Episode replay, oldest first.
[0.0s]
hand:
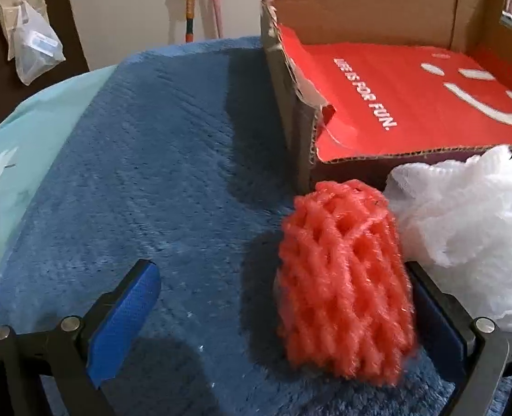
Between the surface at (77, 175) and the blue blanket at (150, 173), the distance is 7.1 cm.
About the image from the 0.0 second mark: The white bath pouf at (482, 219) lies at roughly 7.0 cm from the camera.
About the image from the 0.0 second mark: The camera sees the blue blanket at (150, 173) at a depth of 18.4 cm.
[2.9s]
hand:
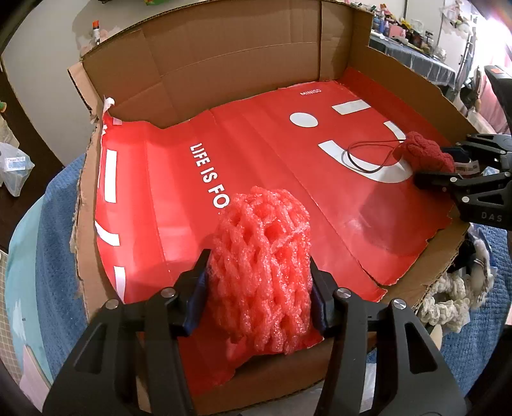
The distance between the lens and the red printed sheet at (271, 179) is 15.9 cm.
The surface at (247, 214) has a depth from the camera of 8.3 cm.
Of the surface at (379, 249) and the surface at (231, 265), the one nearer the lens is the surface at (231, 265).
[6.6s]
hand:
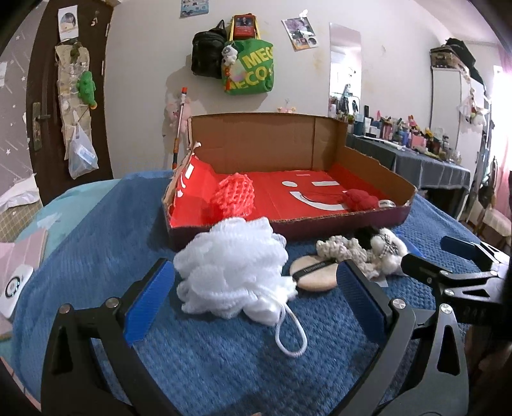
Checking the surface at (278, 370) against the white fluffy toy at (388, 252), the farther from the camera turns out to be the white fluffy toy at (388, 252).
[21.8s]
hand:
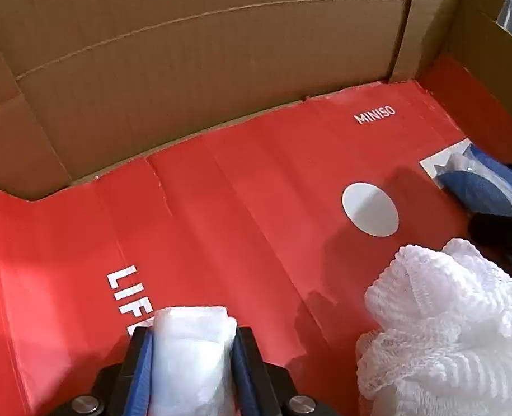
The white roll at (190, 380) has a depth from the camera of 9.4 cm.
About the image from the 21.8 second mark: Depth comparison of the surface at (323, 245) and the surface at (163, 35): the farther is the surface at (323, 245).
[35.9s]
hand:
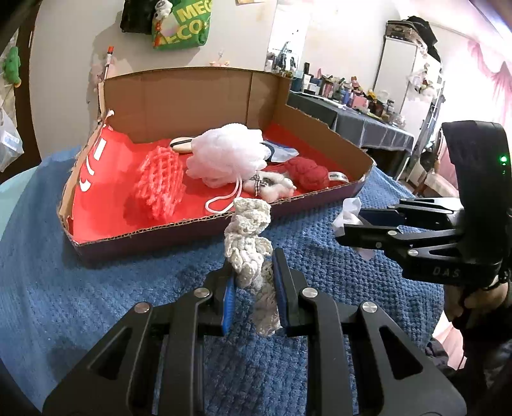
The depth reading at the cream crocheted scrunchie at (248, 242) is 9.9 cm.
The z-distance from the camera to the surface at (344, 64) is 132.9 cm.
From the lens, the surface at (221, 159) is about 20.3 cm away.
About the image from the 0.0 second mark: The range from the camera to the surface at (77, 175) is 19.4 cm.
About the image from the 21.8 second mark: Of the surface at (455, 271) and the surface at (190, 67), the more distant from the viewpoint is the surface at (190, 67).
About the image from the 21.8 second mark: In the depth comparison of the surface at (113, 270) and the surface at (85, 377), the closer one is the surface at (85, 377).
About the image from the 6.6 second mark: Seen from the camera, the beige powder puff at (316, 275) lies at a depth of 17.3 cm.
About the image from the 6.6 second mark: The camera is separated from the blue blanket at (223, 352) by 11.5 cm.
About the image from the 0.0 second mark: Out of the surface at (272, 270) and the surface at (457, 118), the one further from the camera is the surface at (457, 118).
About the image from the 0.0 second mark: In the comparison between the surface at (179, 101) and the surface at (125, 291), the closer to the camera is the surface at (125, 291).
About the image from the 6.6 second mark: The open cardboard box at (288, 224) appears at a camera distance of 20.9 cm.
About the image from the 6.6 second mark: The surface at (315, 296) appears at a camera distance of 16.5 cm.
